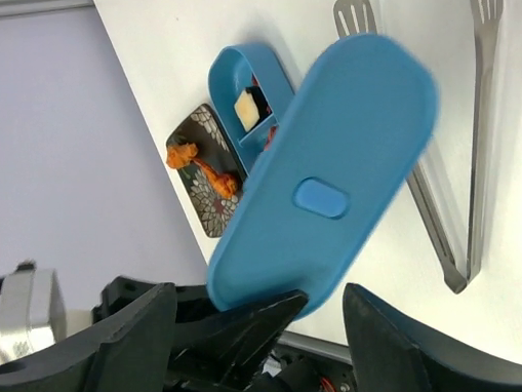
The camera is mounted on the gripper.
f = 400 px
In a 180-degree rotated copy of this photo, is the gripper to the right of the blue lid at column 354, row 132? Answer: yes
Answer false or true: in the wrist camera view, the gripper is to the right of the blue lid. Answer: false
